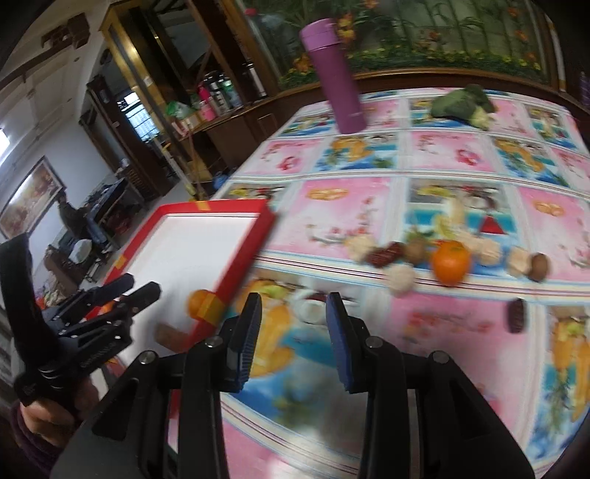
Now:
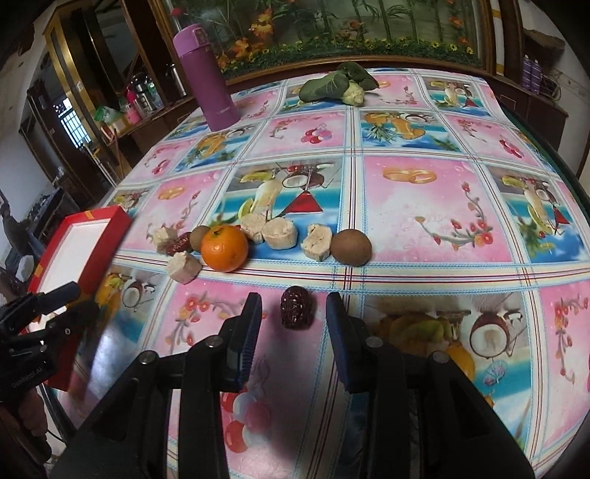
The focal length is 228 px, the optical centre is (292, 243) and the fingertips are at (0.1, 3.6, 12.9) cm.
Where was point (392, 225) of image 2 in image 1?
[551, 251]
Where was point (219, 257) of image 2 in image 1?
[455, 271]
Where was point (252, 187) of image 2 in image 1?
[434, 201]
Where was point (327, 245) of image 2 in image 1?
[527, 265]
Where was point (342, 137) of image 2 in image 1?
[490, 162]
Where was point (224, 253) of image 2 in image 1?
[460, 267]
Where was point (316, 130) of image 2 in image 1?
[464, 151]
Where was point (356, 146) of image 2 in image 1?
[506, 174]
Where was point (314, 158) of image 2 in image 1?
[480, 181]
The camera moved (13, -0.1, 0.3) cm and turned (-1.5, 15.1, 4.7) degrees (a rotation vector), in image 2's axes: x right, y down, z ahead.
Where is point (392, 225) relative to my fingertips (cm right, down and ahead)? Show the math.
Match in image 1: (551, 251)
Lens distortion: too large to triangulate
Estimated depth: about 15.7 cm
Right of the camera: about 7.4 cm
Down from the camera: about -1.3 cm
From the fingertips = (right, down, depth) - fingertips = (7.4, -1.3, 15.7) - (0.1, 3.6, 12.9) = (7.3, -4.9, 2.8) cm
Between the fingers? no
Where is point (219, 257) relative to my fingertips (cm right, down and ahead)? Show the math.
Match in image 1: (455, 271)
Lens distortion: too large to triangulate
Estimated depth: about 14.9 cm
Right of the camera: about -5.0 cm
Down from the camera: about 0.9 cm
From the fingertips = (right, down, depth) - fingertips = (-5.0, 0.9, 14.9) - (0.1, 3.6, 12.9) = (-5.1, -2.7, 2.0) cm
Between the fingers? no
